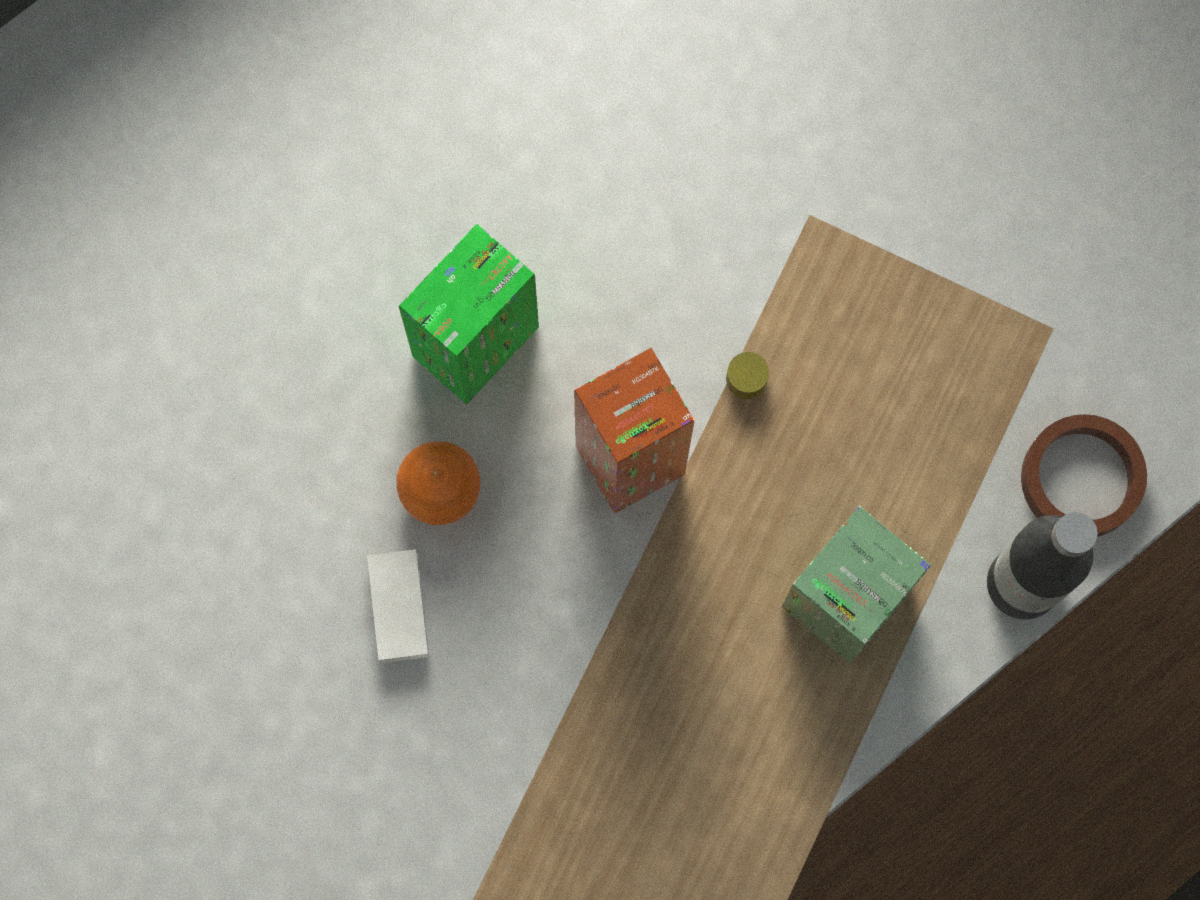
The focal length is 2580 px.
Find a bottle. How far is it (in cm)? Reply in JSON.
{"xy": [1042, 565], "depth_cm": 191.5}
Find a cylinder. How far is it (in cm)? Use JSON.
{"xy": [747, 375], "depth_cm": 209.1}
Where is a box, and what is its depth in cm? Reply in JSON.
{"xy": [471, 313], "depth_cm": 196.0}
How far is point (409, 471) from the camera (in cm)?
204.2
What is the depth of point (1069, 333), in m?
2.125
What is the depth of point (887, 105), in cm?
216.5
